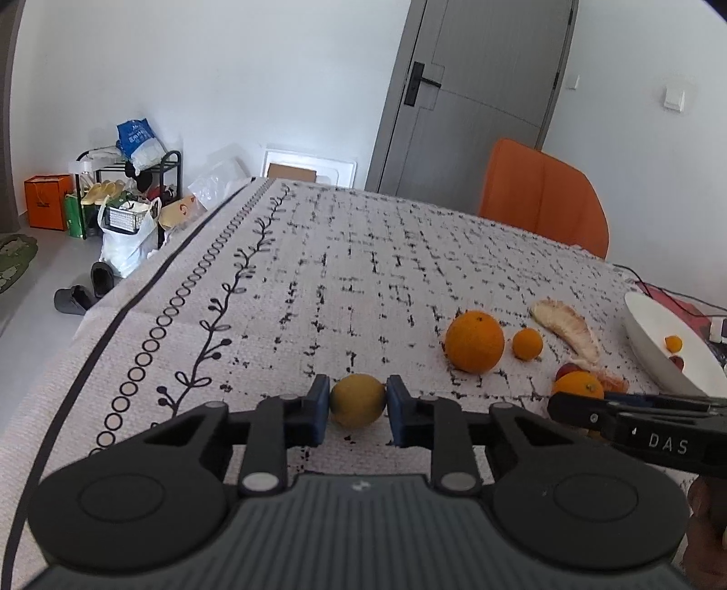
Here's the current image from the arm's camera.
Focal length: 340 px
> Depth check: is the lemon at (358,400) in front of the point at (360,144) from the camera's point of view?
Yes
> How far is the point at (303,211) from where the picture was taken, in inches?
About 15.2in
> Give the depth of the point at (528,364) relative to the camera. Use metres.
About 0.237m
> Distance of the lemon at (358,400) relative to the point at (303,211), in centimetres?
About 30.2cm
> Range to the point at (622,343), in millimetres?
About 300mm
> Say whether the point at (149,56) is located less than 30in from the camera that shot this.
No
